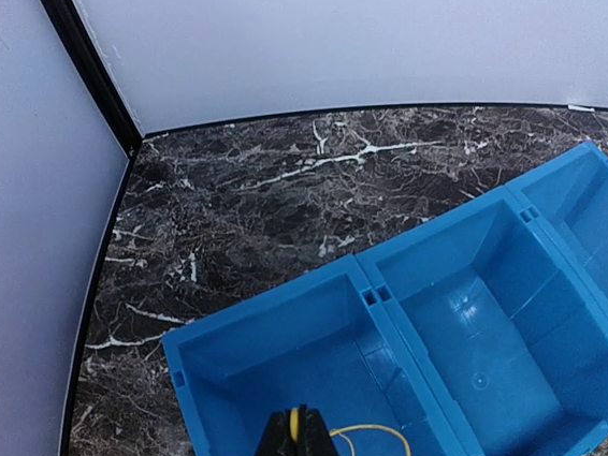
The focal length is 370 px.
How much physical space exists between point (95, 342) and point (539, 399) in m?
0.47

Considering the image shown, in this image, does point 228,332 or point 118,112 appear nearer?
point 228,332

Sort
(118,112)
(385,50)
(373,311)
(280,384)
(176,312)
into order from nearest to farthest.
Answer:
1. (373,311)
2. (280,384)
3. (176,312)
4. (385,50)
5. (118,112)

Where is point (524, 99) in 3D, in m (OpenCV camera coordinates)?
(0.385, -0.222, 0.535)

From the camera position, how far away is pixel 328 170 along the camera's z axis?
0.47 m

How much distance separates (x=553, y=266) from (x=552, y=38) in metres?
0.42

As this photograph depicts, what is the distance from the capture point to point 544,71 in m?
0.48

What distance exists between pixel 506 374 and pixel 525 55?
0.47 metres

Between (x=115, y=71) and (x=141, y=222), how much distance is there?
0.25 meters

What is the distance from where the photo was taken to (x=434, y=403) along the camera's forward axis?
19.8 centimetres

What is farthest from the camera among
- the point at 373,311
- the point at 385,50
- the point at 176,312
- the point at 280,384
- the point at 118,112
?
the point at 118,112

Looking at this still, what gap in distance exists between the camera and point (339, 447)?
28.2 centimetres

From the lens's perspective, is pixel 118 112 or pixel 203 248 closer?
pixel 203 248

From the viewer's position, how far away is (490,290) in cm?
34.7

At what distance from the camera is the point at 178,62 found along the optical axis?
1.579ft

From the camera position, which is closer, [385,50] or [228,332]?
[228,332]

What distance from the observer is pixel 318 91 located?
21.25 inches

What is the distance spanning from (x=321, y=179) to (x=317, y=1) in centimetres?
23.7

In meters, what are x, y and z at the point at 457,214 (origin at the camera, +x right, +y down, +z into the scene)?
(0.123, -0.011, 0.279)

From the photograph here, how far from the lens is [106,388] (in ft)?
1.08

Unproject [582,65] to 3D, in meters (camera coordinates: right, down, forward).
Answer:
(0.480, -0.276, 0.464)

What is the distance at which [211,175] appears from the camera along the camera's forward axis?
488 millimetres

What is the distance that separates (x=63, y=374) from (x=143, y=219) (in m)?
0.23
